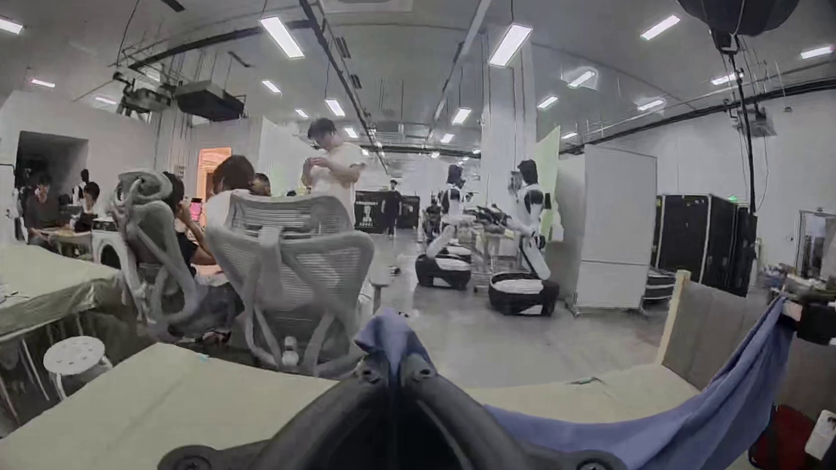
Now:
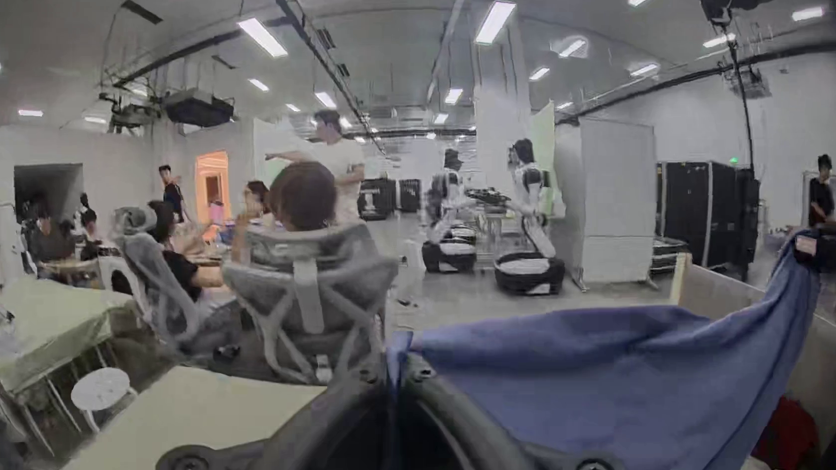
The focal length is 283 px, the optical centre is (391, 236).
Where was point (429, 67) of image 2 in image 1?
[440, 86]
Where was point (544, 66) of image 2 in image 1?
[553, 95]
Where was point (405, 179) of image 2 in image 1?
[405, 195]
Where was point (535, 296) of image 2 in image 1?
[527, 317]
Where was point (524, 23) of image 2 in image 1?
[537, 50]
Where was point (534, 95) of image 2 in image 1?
[540, 122]
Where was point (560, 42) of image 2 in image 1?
[570, 72]
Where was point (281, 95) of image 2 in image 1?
[292, 99]
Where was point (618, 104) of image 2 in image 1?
[622, 137]
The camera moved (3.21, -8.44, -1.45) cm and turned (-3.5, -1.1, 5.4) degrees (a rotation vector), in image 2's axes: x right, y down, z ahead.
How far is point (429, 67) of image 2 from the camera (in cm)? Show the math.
Same point in image 1: (440, 86)
Lens distortion: too large to triangulate
Depth by eye ~ 683.3 cm
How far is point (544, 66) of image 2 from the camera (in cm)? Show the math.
Same point in image 1: (553, 95)
Lens distortion: too large to triangulate
Depth by eye ~ 530.4 cm
